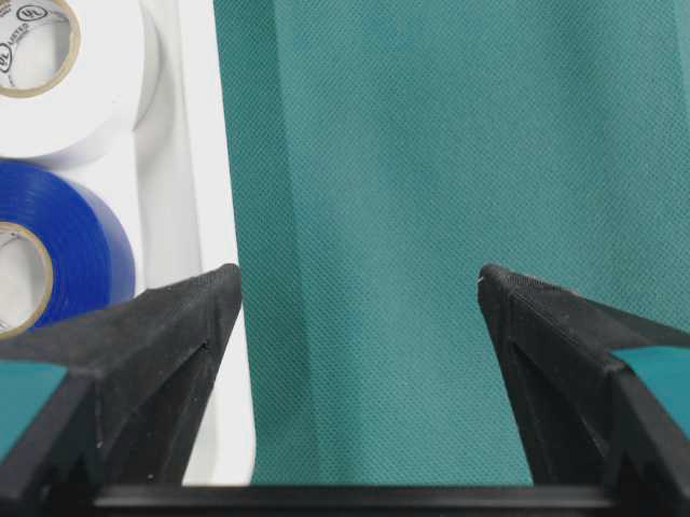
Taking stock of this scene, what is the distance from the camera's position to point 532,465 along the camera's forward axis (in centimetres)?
13.2

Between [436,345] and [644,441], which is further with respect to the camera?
[436,345]

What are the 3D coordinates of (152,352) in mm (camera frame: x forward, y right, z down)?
(112, -30, 16)

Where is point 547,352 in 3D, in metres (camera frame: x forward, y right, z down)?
(0.121, 0.038, 0.017)

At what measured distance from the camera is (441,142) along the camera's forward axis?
22.8 cm

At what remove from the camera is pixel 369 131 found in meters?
0.232

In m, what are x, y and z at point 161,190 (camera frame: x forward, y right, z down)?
(0.235, -0.059, -0.022)

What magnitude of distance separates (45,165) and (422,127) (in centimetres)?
12.6

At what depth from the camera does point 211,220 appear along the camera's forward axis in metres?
0.192

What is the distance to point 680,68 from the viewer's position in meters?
0.222

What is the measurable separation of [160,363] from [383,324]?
11.6 centimetres

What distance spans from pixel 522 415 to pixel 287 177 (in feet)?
0.408

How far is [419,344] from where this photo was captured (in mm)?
221

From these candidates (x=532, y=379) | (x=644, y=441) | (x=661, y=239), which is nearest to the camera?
(x=644, y=441)

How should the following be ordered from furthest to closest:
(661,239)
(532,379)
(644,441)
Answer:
(661,239), (532,379), (644,441)

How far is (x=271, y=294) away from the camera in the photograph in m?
0.228

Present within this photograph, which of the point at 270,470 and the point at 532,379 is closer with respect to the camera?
the point at 532,379

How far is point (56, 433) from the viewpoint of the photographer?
8.9cm

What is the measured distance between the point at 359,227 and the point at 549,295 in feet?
0.335

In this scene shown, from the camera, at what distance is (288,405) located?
0.223m

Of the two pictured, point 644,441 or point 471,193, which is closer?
point 644,441

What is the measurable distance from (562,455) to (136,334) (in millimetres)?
77

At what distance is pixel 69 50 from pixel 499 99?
0.142 meters
